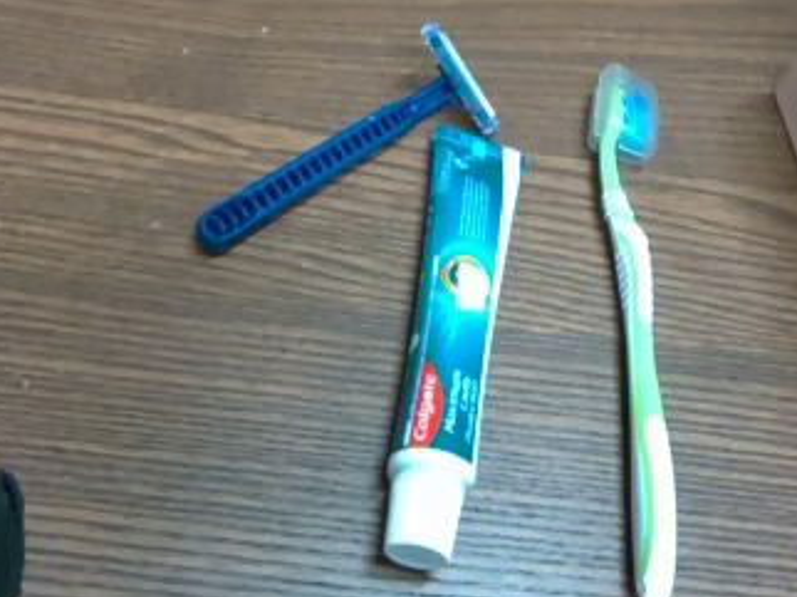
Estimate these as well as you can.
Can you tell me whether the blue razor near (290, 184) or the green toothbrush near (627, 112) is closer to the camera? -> blue razor
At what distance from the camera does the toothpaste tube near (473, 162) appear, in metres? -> 0.266
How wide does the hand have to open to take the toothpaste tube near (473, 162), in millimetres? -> 20
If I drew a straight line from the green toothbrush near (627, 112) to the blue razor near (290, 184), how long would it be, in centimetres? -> 13.2
